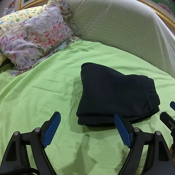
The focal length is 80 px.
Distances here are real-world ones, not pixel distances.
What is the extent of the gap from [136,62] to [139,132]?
1.313ft

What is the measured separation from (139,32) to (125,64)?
0.211 metres

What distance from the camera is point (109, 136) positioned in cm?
15.9

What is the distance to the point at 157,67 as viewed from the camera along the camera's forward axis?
0.378 m

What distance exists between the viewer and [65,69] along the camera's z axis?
27.7cm

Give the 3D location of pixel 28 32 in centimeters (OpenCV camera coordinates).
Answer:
(-23.1, -22.1, 21.1)

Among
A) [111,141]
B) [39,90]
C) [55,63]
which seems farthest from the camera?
[55,63]

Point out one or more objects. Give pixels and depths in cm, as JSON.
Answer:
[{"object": "pants", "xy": [117, 97], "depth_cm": 16.7}, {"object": "flowered pillow", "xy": [34, 41], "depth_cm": 24.5}, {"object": "green sheet", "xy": [28, 97], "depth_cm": 18.9}, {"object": "striped headboard", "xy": [122, 32], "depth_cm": 33.7}]

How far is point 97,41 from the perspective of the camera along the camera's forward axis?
402 mm

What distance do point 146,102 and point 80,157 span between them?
7.77 inches

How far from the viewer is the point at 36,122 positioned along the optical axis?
154mm

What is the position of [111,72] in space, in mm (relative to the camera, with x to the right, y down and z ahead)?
(60, -36, 197)

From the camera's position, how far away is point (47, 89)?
21.7cm

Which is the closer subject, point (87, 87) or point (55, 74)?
point (87, 87)

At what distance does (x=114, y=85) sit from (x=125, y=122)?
0.107m

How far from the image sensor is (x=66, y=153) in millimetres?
125

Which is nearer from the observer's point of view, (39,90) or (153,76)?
(39,90)

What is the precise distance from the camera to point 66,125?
0.167 metres
